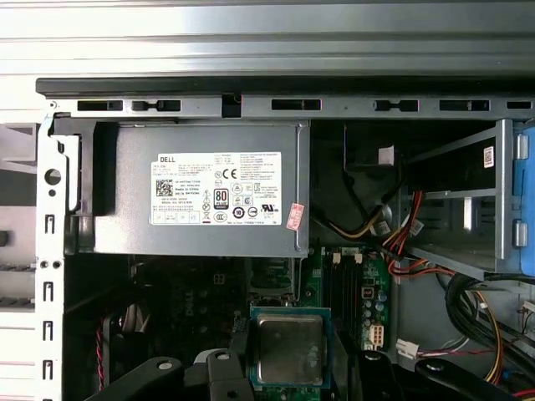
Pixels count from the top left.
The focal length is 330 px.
straight-line distance the grey power supply located at (201, 187) to the cpu located at (288, 345) - 3.9 inches
the grey power supply width - 3.0 inches
the grey power supply longest dimension - 4.5 inches
